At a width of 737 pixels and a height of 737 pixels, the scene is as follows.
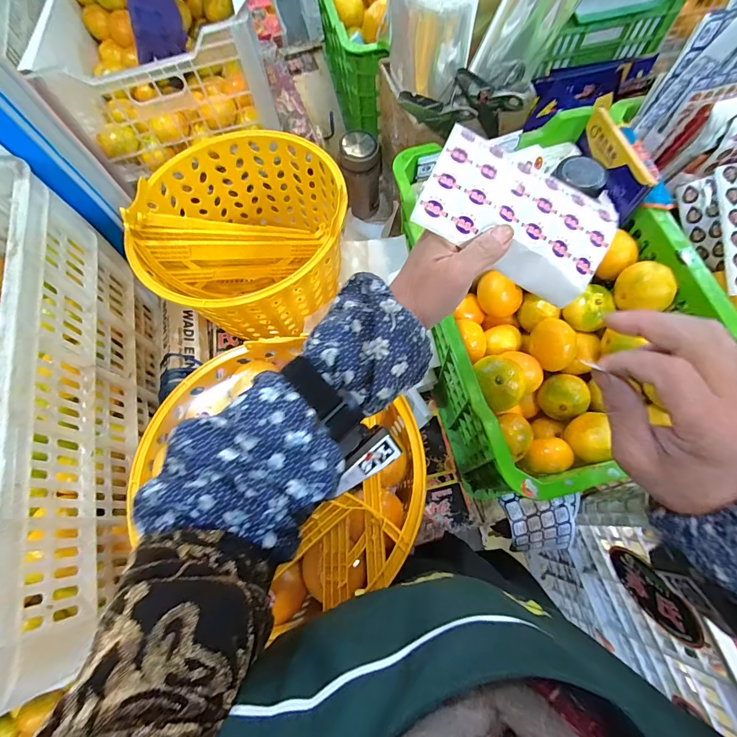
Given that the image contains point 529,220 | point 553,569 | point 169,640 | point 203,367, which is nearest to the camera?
point 169,640

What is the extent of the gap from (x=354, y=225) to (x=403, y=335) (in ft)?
1.99

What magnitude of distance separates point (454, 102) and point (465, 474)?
0.53 metres

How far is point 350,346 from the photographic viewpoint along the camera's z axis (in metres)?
0.26

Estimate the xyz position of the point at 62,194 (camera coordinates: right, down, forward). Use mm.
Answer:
(-448, -255, 543)

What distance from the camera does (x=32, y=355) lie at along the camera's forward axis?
39.9 centimetres

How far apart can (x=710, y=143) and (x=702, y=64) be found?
9.5 cm

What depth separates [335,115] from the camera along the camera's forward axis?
0.91m

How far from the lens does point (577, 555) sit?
0.63 meters

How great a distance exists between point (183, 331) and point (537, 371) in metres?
0.58

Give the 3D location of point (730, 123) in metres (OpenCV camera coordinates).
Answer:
(0.471, -0.319, 0.481)

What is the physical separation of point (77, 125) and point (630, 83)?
1035 mm

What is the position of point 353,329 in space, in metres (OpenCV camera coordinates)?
(-0.011, -0.028, 0.261)

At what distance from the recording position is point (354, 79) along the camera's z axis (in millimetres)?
659

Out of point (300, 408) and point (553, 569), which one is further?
point (553, 569)

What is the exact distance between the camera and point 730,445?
7.12 inches

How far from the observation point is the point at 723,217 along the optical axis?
19.31 inches

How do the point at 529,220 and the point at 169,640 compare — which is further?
the point at 529,220

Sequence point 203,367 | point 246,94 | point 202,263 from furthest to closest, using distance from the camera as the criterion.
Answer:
point 246,94 > point 202,263 > point 203,367

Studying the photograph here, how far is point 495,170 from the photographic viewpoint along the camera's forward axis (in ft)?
0.91

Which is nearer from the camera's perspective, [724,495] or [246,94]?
[724,495]

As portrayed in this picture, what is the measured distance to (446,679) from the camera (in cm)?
14.4

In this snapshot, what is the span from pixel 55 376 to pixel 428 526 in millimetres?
535
